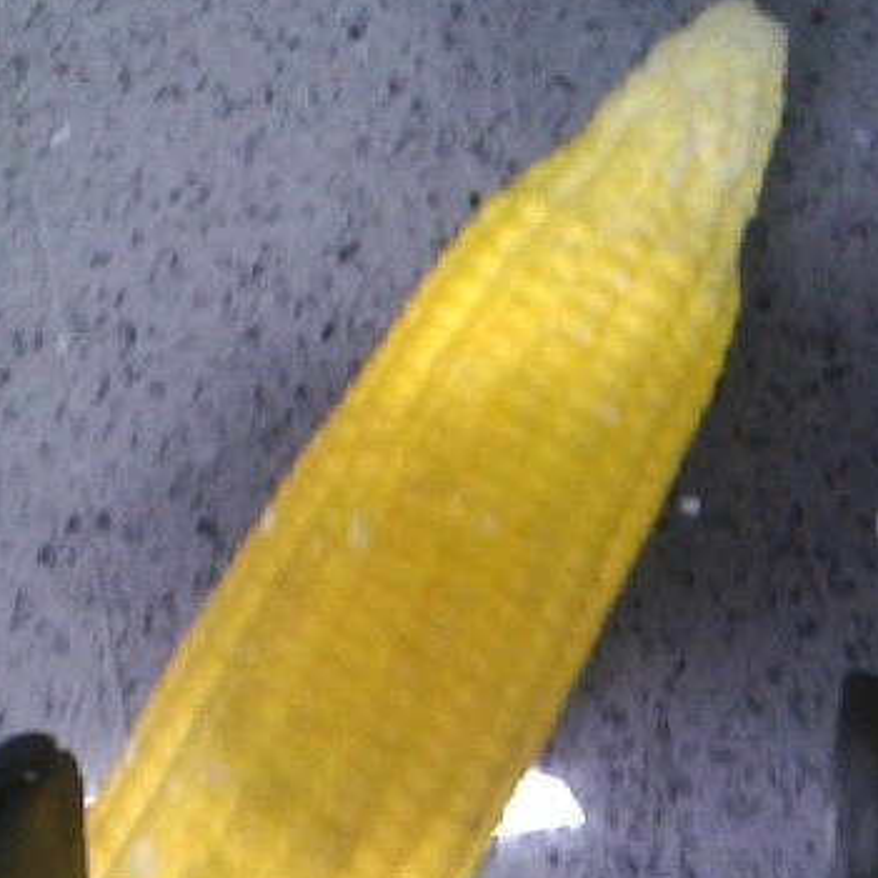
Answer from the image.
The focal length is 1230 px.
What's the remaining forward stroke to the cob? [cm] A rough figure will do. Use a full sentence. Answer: The fingertips would come level with the cob after a forward move of 4 centimetres.
